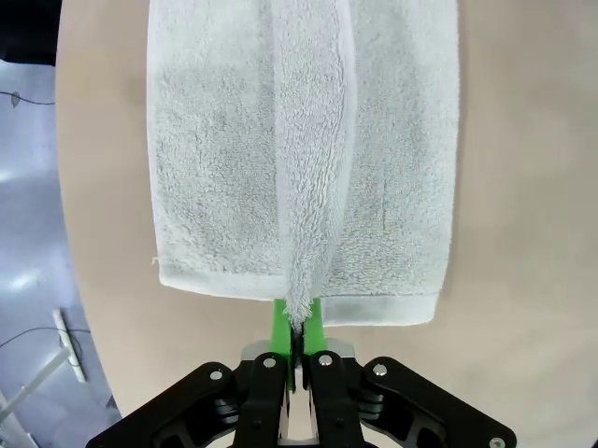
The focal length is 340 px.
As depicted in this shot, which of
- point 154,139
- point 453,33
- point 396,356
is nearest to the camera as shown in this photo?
point 453,33

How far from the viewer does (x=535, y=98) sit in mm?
167

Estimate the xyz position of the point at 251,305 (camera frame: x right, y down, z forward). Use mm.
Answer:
(-33, 53, 233)

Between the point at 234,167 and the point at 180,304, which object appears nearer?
the point at 234,167

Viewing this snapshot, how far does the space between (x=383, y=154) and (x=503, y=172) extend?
7.9cm

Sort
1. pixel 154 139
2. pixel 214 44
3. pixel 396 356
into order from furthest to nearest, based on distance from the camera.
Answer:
pixel 396 356
pixel 154 139
pixel 214 44

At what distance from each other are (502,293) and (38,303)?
207.1cm

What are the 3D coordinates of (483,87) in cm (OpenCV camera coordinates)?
(11.1, -8.7, 17.1)

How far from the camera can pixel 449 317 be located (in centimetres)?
21.7

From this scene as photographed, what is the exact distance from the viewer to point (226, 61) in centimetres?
18.7

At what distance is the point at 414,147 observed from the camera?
0.19 meters

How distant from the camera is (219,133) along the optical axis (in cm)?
20.1

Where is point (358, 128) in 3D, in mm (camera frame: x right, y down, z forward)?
(34, -59, 188)

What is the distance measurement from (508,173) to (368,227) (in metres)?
0.10

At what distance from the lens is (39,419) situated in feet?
6.39

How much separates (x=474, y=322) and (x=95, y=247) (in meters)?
0.30

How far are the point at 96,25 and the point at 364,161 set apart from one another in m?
0.22

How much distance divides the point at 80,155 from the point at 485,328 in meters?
0.33

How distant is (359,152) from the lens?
0.19 meters

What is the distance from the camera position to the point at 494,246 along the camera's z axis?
0.650ft

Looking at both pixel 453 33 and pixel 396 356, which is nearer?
pixel 453 33

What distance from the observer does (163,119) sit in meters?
0.20

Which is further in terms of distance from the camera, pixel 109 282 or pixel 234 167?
pixel 109 282
